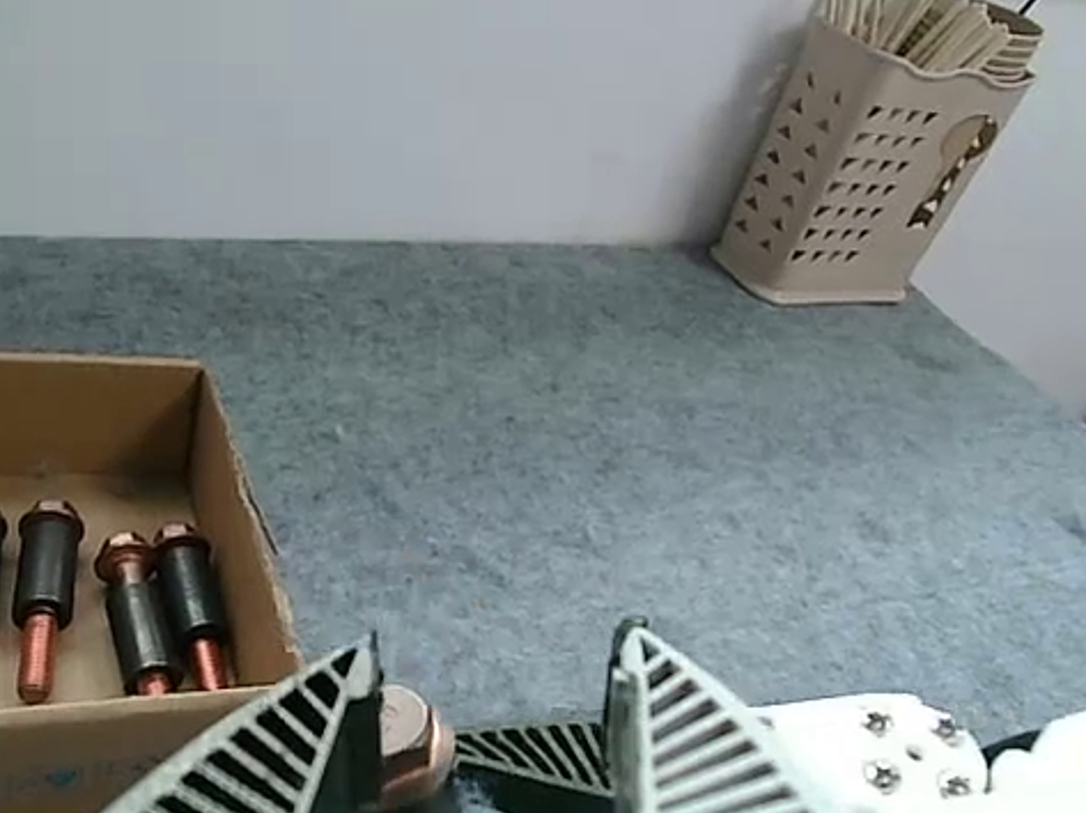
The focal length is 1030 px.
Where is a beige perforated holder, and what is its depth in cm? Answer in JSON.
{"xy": [866, 150], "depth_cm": 62.0}
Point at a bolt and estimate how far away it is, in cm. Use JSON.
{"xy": [407, 747], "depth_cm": 15.4}
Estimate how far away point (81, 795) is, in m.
0.274
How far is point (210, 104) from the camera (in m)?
0.496
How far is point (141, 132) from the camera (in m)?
0.489
